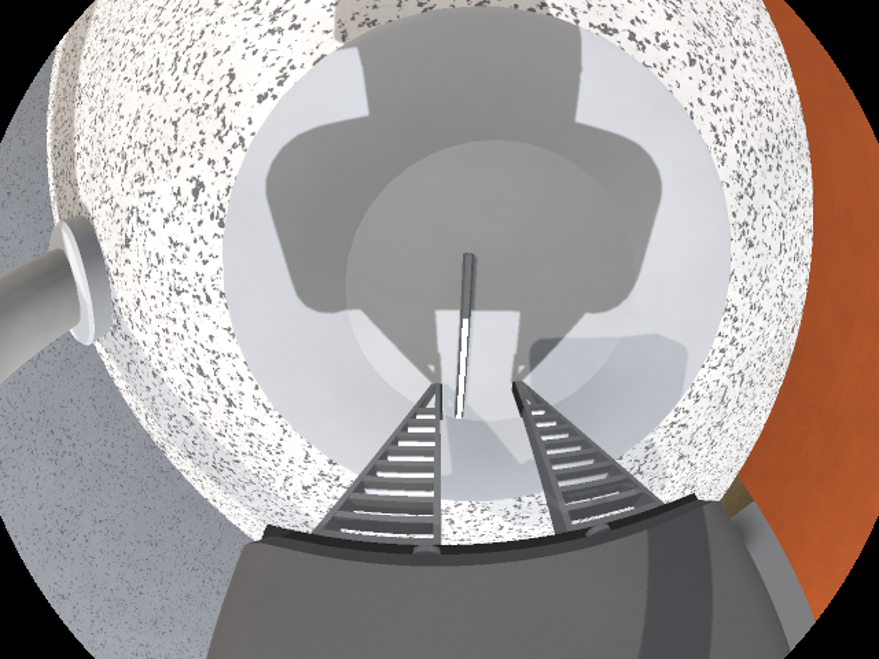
### Estimate the gripper-frame move that brings the fingertips to the plate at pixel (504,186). Roughly is fine.
Right by 1 cm, up by 7 cm and forward by 0 cm

### Forward gap along the gripper's pointing direction between gripper tips and pixel (186,124)? Roughly is fine.
1 cm

### How big is the sideways gap from the hand to pixel (286,431), and which way? Roughly is fine.
Left by 10 cm

### Move the jaws to point at pixel (157,188): how far each way? Roughly is fine.
Left by 14 cm and up by 9 cm

### Am I supposed to move up or down in my camera frame to point at pixel (286,431)?
Down

### How far should you strafe to line up with pixel (186,124)? Roughly is fine.
Left by 12 cm

### How far forward, along the gripper's axis, is pixel (157,188) from the tips of the jaws? Roughly is fine.
1 cm

